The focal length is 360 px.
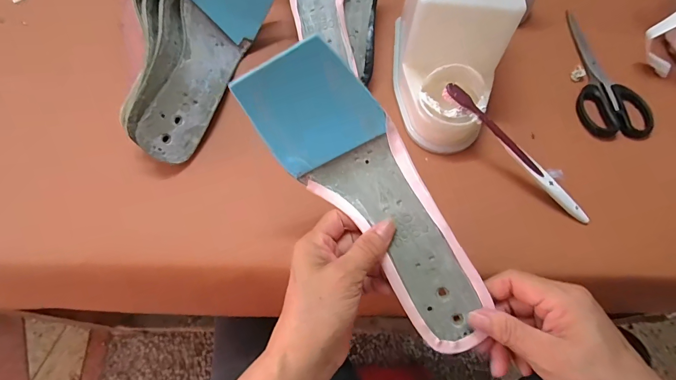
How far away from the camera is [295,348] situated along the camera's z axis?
224mm

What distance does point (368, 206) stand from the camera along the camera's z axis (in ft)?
0.922

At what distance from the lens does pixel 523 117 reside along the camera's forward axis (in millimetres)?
569

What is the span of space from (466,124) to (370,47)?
5.60 inches

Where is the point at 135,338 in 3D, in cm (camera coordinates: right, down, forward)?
(-56.8, 41.6, 100.8)

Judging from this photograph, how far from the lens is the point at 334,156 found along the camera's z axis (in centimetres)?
28.8

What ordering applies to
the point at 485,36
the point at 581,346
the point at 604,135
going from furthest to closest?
1. the point at 604,135
2. the point at 485,36
3. the point at 581,346

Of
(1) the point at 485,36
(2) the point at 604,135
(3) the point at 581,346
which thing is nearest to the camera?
(3) the point at 581,346

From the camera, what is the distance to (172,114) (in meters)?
0.352

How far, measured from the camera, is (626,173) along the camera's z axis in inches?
18.43

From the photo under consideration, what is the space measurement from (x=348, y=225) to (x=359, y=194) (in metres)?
0.026

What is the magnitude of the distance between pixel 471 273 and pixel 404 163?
95mm

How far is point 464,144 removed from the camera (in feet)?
1.241

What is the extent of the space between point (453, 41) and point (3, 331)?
1.368m

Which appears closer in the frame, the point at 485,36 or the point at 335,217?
the point at 335,217

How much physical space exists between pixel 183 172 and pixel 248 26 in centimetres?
19.0

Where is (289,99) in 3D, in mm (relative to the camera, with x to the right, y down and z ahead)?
(-35, -65, 260)

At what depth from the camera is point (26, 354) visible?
1007 millimetres

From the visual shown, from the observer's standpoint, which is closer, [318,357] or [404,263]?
[318,357]

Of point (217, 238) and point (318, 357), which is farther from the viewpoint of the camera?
point (217, 238)

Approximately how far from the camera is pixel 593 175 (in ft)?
1.682

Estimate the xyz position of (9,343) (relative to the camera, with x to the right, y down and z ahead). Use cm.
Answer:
(-92.2, 43.1, 100.7)

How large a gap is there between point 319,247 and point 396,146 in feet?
0.329
